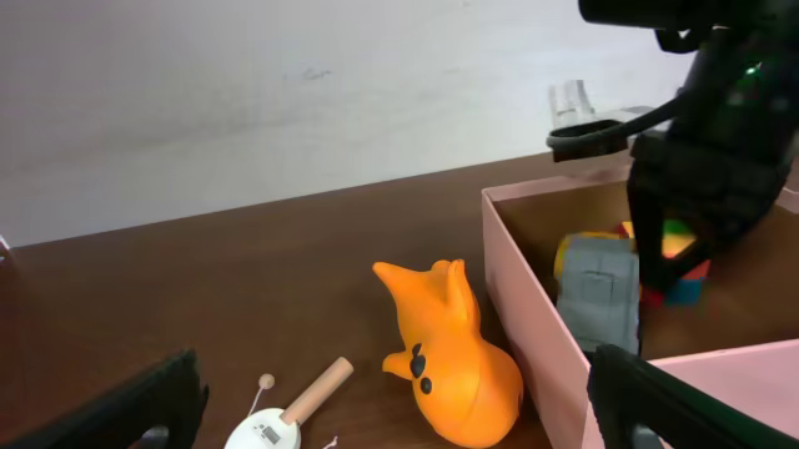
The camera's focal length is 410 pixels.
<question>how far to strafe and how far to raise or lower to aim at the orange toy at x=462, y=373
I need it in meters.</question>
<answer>right by 0.035 and down by 0.099</answer>
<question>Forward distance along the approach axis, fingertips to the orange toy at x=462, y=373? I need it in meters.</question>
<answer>0.094</answer>
